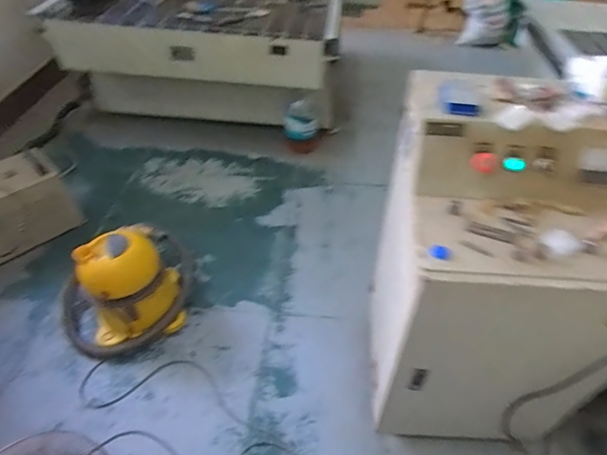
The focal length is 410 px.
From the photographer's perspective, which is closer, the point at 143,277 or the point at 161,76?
the point at 143,277

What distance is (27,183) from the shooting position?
189.4 centimetres

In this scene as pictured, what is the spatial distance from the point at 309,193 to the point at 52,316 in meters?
1.34

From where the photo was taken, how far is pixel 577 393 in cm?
99.0

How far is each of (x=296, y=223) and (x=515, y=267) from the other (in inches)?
60.31

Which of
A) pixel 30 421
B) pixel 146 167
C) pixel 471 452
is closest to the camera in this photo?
pixel 471 452

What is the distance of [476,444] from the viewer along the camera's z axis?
1341 mm

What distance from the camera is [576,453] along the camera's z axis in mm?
1389

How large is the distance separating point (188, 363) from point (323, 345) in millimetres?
538

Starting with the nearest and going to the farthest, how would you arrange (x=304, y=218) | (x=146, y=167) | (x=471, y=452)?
(x=471, y=452) → (x=304, y=218) → (x=146, y=167)

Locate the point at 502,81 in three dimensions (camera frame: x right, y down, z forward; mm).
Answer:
(491, -360, 958)

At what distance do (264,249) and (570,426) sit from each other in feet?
4.88

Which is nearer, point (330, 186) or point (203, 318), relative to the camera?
point (203, 318)

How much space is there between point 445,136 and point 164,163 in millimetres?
2031

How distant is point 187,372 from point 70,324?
1.827ft

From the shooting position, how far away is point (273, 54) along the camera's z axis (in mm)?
2090

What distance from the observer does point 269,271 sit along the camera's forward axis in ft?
6.52

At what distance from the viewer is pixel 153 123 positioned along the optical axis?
2.63m

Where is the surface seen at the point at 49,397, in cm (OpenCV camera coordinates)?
(-90.1, 60.7, 153.9)

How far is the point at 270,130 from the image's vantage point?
8.642ft

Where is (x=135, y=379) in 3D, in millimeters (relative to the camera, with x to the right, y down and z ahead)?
(-627, 574, 1590)

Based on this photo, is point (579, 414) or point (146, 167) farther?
point (146, 167)

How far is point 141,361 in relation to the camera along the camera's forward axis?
163.6 cm
